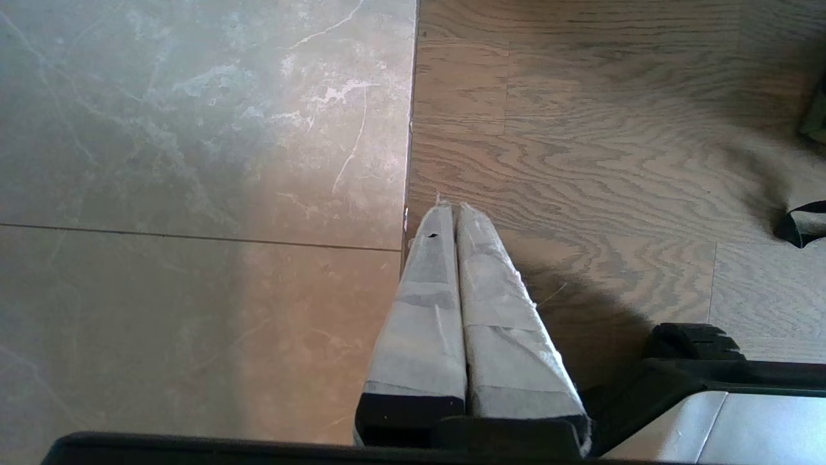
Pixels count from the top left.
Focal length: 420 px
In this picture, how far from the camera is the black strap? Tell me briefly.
57.5 cm from the camera.
